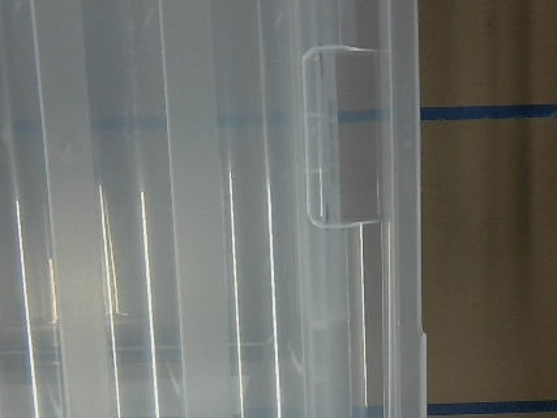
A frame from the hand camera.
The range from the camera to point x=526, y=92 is 0.459 meters.
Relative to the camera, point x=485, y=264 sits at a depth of 0.473 meters.
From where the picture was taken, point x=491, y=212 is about 0.469 meters away.
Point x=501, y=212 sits 0.469 meters from the camera.
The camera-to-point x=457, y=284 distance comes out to 0.476 meters.
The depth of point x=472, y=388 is 0.483 meters.
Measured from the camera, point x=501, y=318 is 0.476 meters away.
